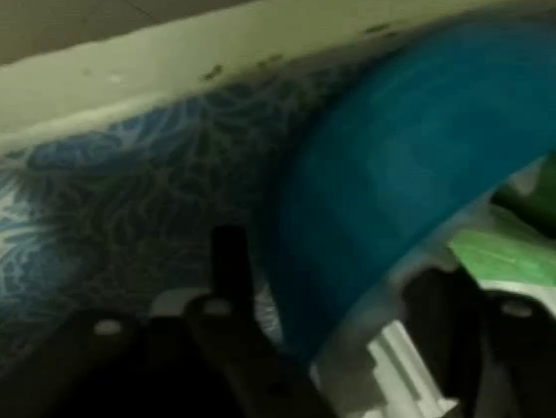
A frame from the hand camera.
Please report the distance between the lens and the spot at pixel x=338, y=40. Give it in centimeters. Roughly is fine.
roughly 16 cm
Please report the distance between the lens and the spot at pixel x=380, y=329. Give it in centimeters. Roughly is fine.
roughly 16 cm
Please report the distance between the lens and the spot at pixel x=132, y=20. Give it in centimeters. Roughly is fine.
roughly 58 cm
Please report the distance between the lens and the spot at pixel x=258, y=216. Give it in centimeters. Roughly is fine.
roughly 19 cm
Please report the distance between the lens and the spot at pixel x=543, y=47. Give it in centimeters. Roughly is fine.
roughly 16 cm
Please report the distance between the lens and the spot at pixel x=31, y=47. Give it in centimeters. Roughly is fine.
roughly 55 cm
